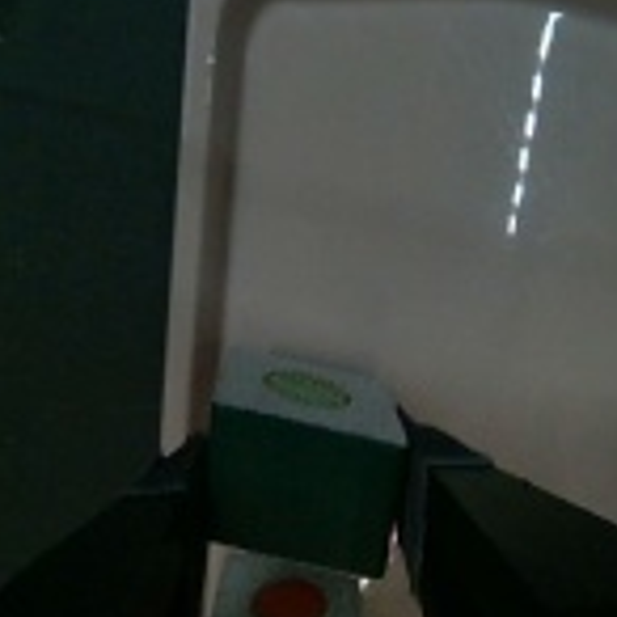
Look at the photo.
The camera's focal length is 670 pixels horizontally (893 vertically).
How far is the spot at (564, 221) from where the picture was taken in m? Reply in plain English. About 0.17 meters from the camera.
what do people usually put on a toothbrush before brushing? toothpaste
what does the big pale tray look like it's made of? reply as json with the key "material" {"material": "plastic"}
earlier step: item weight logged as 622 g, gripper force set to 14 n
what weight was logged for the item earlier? the logged weight was 622 g.
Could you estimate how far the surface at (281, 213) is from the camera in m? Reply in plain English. That's 0.17 meters.
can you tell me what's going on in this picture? a gripper's dark fingers are around a small green and white box over a shiny pale tray, with another item with a red spot just below it.
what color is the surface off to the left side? dark green
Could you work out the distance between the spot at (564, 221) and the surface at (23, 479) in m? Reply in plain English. About 0.15 meters.
